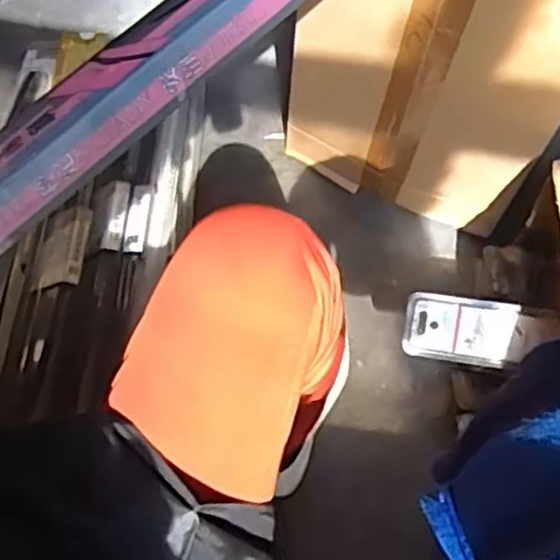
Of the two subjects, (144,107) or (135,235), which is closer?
(144,107)

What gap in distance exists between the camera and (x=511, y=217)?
0.924 m

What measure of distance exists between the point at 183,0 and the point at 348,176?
70.7 centimetres

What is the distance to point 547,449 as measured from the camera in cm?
26.8

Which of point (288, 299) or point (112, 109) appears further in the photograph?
point (288, 299)

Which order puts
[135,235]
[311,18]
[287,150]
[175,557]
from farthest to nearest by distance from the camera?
1. [287,150]
2. [135,235]
3. [311,18]
4. [175,557]

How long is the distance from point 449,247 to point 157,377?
63.9 cm

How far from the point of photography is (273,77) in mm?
1104

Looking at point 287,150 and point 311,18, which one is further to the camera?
point 287,150

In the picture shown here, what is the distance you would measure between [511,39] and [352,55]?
0.186 metres

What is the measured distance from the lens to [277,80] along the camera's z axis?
3.589ft

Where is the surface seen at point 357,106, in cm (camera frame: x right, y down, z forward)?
(10.1, -22.6, 85.7)

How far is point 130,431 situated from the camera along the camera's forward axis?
421 mm

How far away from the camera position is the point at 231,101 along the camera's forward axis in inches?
43.41

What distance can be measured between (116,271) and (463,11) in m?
0.501

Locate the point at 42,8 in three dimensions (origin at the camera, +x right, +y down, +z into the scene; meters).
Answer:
(-0.453, -0.514, 1.201)

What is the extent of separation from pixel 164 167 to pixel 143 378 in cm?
54.3

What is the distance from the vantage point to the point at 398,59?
75.0cm

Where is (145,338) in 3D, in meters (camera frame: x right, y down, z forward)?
(-0.088, 0.037, 0.445)

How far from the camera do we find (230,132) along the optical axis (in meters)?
1.064

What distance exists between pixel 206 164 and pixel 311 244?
62.1cm

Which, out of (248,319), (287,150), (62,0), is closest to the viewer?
(248,319)

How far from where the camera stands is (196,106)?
3.403 feet
